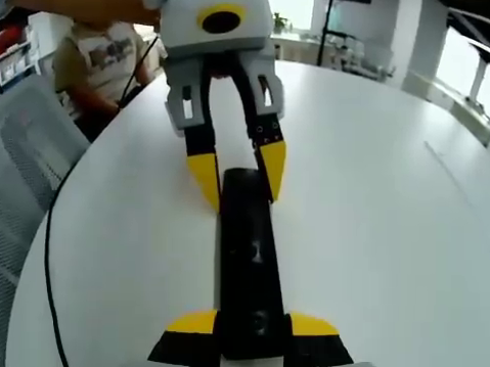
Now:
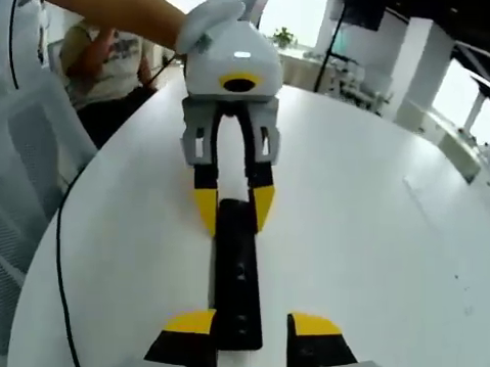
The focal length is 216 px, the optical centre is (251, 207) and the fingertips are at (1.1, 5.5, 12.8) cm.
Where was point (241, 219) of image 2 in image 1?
[252, 191]
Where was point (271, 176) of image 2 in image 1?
[280, 130]
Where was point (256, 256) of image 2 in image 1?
[272, 231]
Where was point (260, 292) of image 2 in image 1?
[280, 274]
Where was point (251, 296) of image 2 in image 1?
[269, 281]
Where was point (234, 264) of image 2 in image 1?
[248, 244]
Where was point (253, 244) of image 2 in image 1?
[268, 217]
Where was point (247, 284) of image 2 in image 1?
[263, 266]
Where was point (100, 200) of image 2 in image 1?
[93, 191]
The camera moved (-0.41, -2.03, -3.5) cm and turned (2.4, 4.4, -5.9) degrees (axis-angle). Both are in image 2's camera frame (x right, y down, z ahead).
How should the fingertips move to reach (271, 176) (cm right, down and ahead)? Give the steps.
Same point in image 1: (280, 130)
Lens distortion: too large to triangulate
Estimated depth: about 20.5 cm
Right of the camera = (x - centre x) * depth / focal length = (271 - 251) * 20.5 / 216 = 1.9 cm
Down from the camera = (y - centre y) * depth / focal length = (176 - 207) * 20.5 / 216 = -2.9 cm
From the fingertips = (right, down, depth) - fingertips = (1.9, -2.9, 20.5) - (1.1, 5.5, 12.8) = (0.8, -8.4, 7.7) cm
Between the fingers? no
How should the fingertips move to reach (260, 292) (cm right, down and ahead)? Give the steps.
Same point in image 1: (280, 274)
Lens distortion: small
Without the rotation = (280, 274) rotated by (-2.4, -4.4, 5.9) degrees = (256, 285)
Parallax in y = 285 - 292 = -7 px, too small to triangulate
Estimated depth: about 18.4 cm
Right of the camera: about 0.8 cm
Down from the camera: about 7.7 cm
From the fingertips = (right, down, depth) - fingertips = (0.8, 7.7, 18.4) - (1.1, 5.5, 12.8) = (-0.3, 2.2, 5.6) cm
Between the fingers? no
